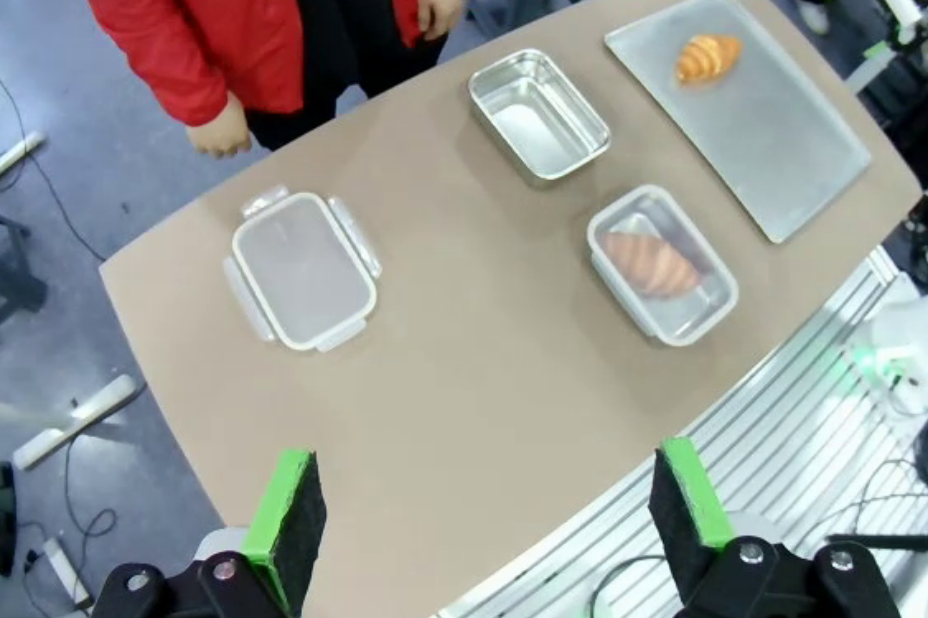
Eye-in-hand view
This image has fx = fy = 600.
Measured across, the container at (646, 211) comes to 19.5 centimetres.
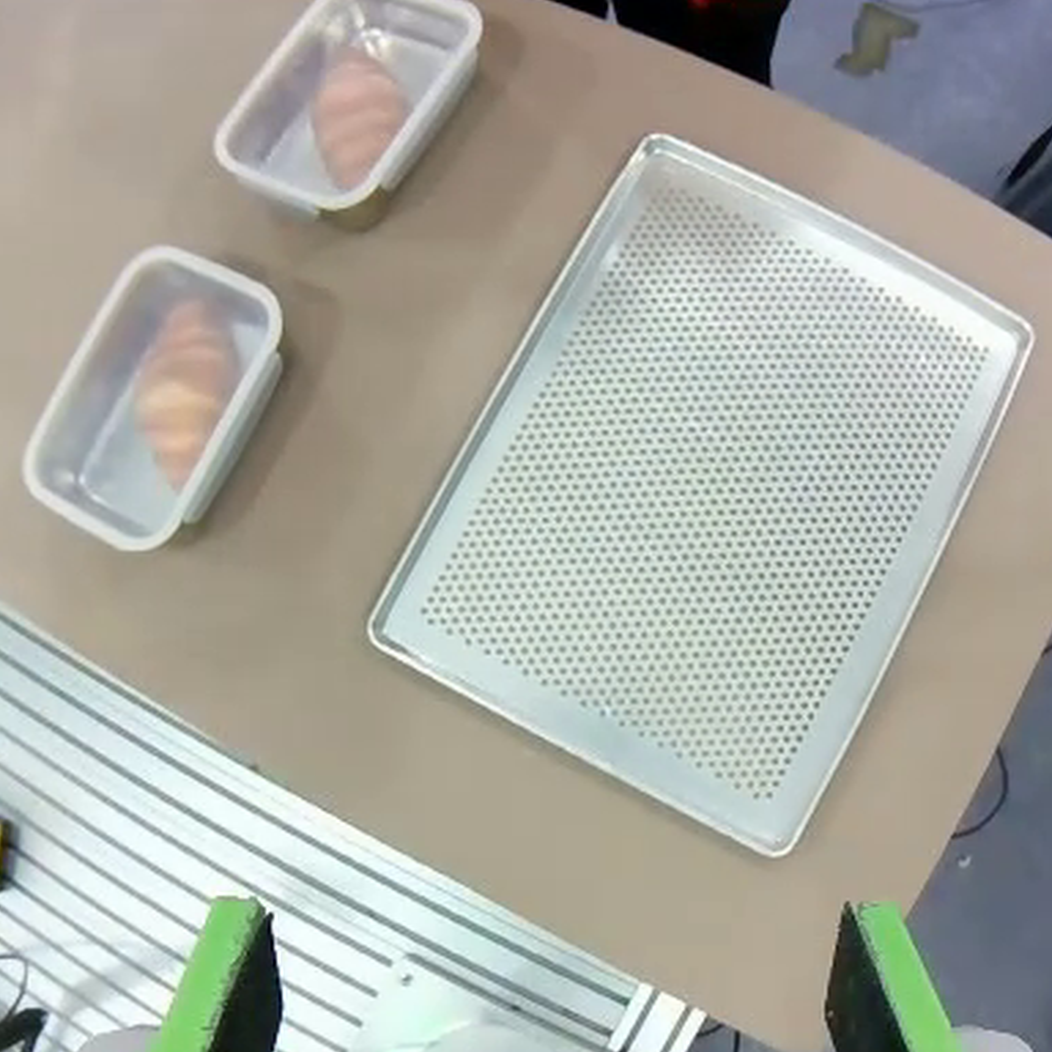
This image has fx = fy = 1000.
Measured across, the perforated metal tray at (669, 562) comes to 30.5 centimetres.
